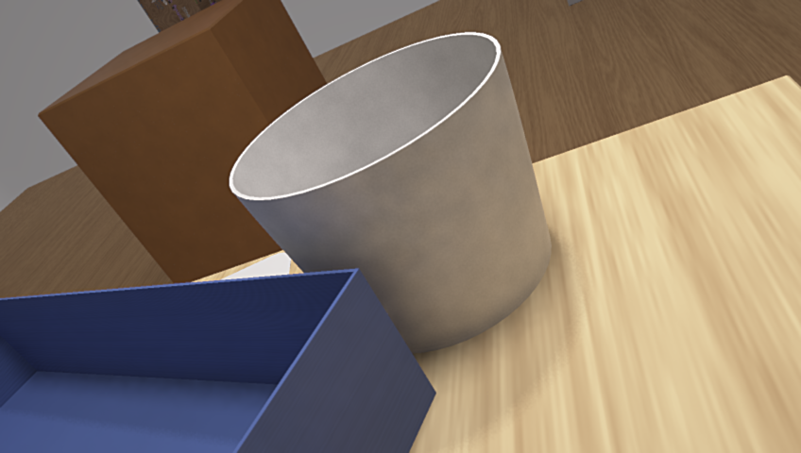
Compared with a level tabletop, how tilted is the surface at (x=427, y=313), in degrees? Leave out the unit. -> 83
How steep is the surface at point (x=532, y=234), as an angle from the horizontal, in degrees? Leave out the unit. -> 82
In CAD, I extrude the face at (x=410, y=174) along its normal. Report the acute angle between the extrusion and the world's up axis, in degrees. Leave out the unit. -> 85
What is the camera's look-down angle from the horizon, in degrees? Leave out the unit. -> 28
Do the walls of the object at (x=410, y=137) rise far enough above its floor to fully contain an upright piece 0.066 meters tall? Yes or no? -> Yes
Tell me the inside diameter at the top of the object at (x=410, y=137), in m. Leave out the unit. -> 0.139
